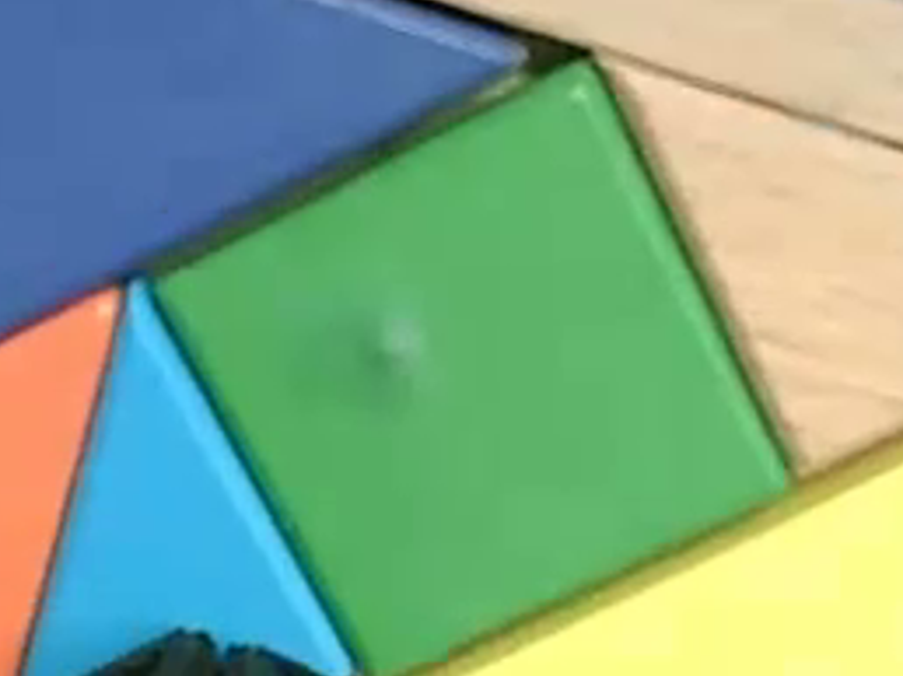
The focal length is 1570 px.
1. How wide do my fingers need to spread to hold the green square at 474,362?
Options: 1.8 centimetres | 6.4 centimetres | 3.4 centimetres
3.4 centimetres
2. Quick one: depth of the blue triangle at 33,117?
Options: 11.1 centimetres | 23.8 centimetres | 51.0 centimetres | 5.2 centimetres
11.1 centimetres
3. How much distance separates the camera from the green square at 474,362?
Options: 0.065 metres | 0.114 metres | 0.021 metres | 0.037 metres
0.114 metres
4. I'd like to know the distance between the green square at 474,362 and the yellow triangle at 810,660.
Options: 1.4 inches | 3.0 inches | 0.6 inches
1.4 inches
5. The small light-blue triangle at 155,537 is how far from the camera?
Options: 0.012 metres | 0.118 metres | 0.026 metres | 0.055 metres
0.118 metres
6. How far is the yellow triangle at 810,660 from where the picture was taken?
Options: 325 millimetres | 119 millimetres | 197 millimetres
119 millimetres
